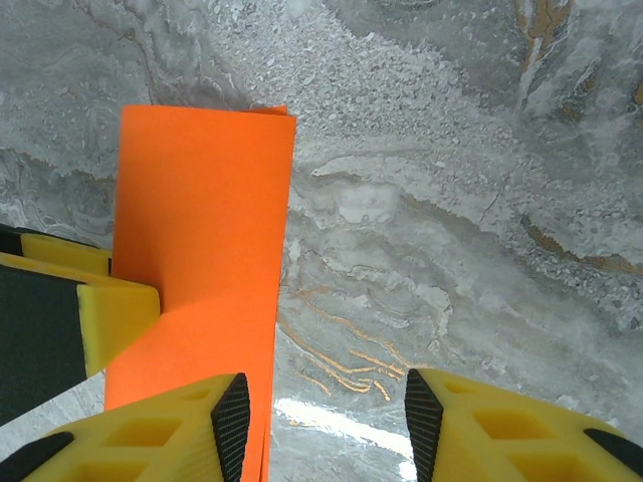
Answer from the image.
distance from camera to point <410, 324>? Tell me briefly. Answer: That's 14.4 centimetres.
Depth reading at point <153, 135>? Tell me briefly. Answer: 18.0 centimetres or so.
What's the length of the vector from point <153, 135> to point <204, 302>? Tell me briefly. Answer: ~8.1 centimetres
the depth at point <204, 302>? Tell me briefly. Answer: Its depth is about 17.7 centimetres.
Which is further off, point <178, 113> or point <504, 325>? Tell me briefly. Answer: That's point <178, 113>.
Give me the depth of point <505, 180>. Tell me briefly. Answer: Approximately 12.9 centimetres.
depth of point <43, 106>
Tell me briefly. Answer: It's roughly 26.3 centimetres from the lens.
